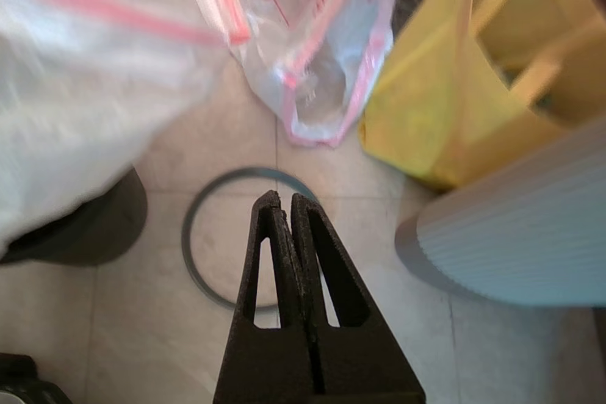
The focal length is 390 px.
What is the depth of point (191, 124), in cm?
71.0
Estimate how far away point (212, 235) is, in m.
0.678
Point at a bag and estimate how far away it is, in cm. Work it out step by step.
Pixel: (315, 84)
Endpoints: (245, 72), (378, 72)
Size in the image = 378 - 245 = 133 px
Real size: about 22.4 cm
Distance = focal length * real size / size in the image = 390 * 22.4 / 133 = 65.7 cm
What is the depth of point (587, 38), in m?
0.431
